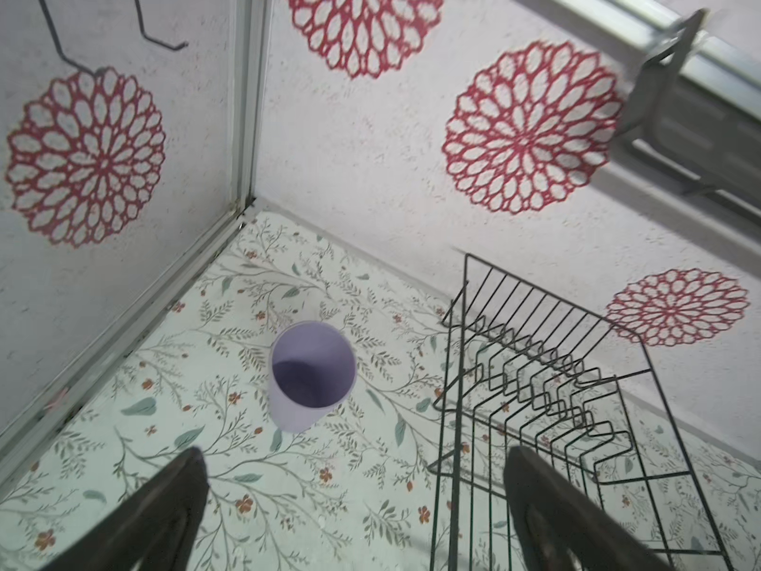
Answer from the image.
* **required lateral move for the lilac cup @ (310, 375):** left
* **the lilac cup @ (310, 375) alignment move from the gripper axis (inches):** left by 2, down by 8
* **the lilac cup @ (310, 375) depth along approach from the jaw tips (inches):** 10
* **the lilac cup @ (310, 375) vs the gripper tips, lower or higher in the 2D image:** higher
